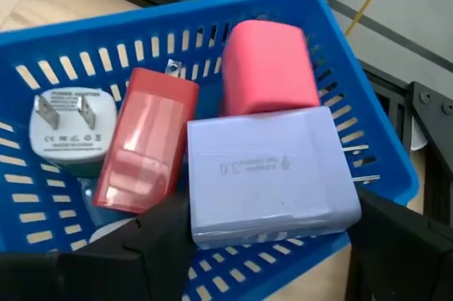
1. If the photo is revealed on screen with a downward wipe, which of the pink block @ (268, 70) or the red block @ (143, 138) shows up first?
the pink block
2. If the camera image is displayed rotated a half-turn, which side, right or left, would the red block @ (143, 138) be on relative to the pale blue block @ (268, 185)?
right
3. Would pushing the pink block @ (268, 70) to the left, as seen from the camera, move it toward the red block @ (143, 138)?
yes
